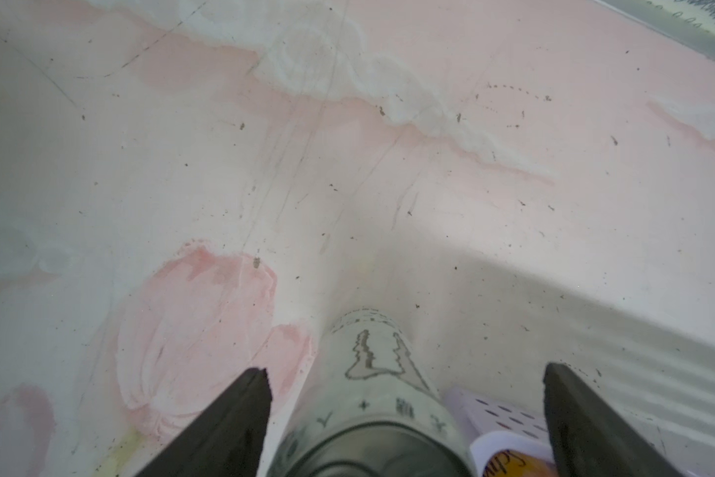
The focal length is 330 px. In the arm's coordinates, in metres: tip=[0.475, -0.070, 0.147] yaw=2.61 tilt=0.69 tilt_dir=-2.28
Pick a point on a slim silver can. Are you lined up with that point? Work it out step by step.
Slim silver can: at (378, 396)
Going straight down, the gripper lands at: (406, 385)
Gap right in the image ~ -0.009 m
Gap up in the image ~ 0.001 m
Image right, in the arm's axes = (cos(yaw), sin(yaw)) = (cos(2.61), sin(2.61)) = (-0.862, 0.507)
Image up, in the arm's axes = (-sin(yaw), cos(yaw)) = (-0.507, -0.862)
Move = gap right * image right + gap up * image up = -0.009 * (-0.862, 0.507) + 0.001 * (-0.507, -0.862) = (0.007, -0.005) m
Goal = tip + move = (0.475, -0.070) + (0.007, -0.005) = (0.482, -0.075) m
Length of the move = sqrt(0.007**2 + (-0.005)**2) = 0.009 m
Lined up (within 0.02 m)? 0.009 < 0.02, so yes
